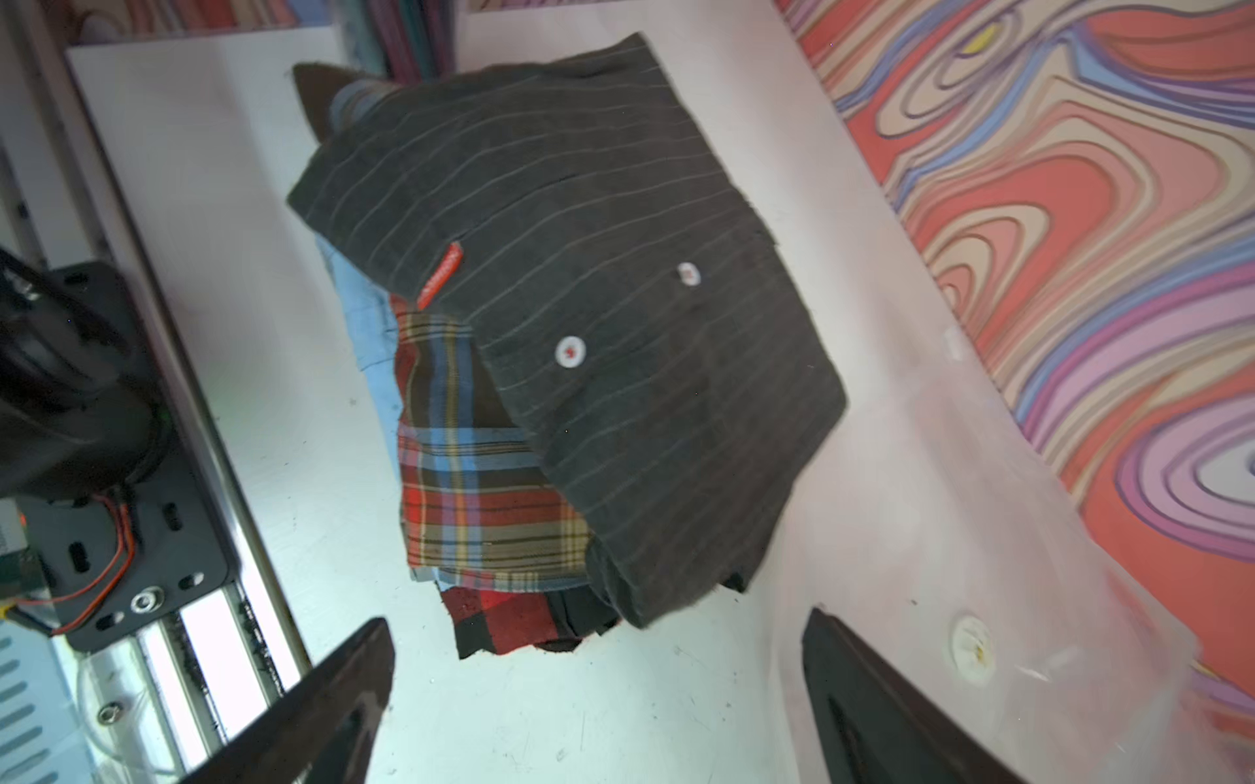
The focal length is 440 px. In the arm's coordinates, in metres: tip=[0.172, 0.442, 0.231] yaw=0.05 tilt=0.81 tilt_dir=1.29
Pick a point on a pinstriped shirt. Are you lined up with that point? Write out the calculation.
Pinstriped shirt: at (555, 167)
Going straight down, the gripper lands at: (519, 578)
Gap right in the image ~ -0.007 m, ignoring height (the point only appears right of the landing spot because of the viewpoint)
Gap up in the image ~ 0.168 m
Image right, in the arm's axes = (cos(yaw), sin(yaw)) = (cos(0.05), sin(0.05)) = (0.999, 0.050)
Image up, in the arm's axes = (-sin(yaw), cos(yaw)) = (-0.050, 0.999)
Move = gap right * image right + gap up * image up = -0.007 * (0.999, 0.050) + 0.168 * (-0.050, 0.999) = (-0.015, 0.167) m
Target = tip + move = (0.172, 0.442) + (-0.015, 0.167) = (0.157, 0.609) m
Distance to move = sqrt((-0.015)**2 + 0.167**2) = 0.168 m
Lined up (within 0.02 m)? 0.168 >= 0.02, so no
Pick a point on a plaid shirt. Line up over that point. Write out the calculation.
Plaid shirt: at (490, 524)
Going straight down, the gripper lands at: (519, 578)
Gap right in the image ~ -0.017 m
Gap up in the image ~ 0.024 m
Image right, in the arm's axes = (cos(yaw), sin(yaw)) = (cos(0.05), sin(0.05)) = (0.999, 0.050)
Image up, in the arm's axes = (-sin(yaw), cos(yaw)) = (-0.050, 0.999)
Move = gap right * image right + gap up * image up = -0.017 * (0.999, 0.050) + 0.024 * (-0.050, 0.999) = (-0.018, 0.023) m
Target = tip + move = (0.172, 0.442) + (-0.018, 0.023) = (0.154, 0.465) m
Distance to move = sqrt((-0.018)**2 + 0.023**2) = 0.029 m
Already lined up (within 0.02 m)? 0.029 >= 0.02, so no
